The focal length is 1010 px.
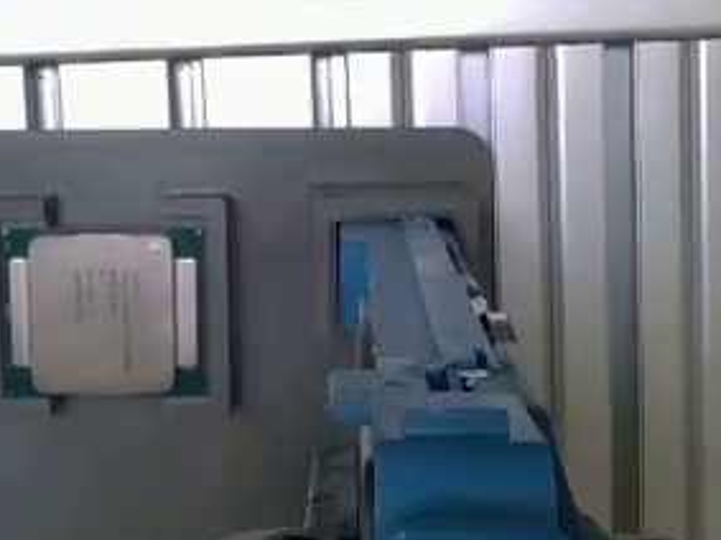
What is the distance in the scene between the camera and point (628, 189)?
0.953 ft

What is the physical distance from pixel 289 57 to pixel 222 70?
19 millimetres

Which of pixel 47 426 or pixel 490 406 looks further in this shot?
pixel 47 426

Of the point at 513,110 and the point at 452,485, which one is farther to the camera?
the point at 513,110

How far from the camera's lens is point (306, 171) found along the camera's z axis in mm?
275

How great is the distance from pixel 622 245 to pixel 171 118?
13.4 centimetres

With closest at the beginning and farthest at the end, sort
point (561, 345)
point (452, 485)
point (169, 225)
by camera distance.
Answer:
point (452, 485) < point (169, 225) < point (561, 345)

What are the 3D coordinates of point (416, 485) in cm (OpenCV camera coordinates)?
(0.6, 2.4, 11.8)

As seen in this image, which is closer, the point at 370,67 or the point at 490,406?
the point at 490,406

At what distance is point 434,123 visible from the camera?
0.929ft

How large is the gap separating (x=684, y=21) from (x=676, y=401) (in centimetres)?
11.0

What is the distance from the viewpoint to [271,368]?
0.278m

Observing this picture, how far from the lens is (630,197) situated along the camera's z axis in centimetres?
29.1

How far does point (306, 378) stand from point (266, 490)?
0.107 feet

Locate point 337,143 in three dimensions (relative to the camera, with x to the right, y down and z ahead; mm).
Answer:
(-6, -35, 275)

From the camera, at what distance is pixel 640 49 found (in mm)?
286

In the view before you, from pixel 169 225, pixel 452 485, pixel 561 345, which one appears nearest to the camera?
pixel 452 485

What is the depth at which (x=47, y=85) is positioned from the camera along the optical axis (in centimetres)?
27.8

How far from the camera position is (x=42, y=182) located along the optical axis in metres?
0.272

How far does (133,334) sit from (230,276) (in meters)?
0.030

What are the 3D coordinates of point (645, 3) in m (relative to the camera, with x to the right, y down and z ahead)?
(0.082, -0.076, 0.284)

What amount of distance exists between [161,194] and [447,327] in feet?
0.424

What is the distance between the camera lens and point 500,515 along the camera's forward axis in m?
0.115
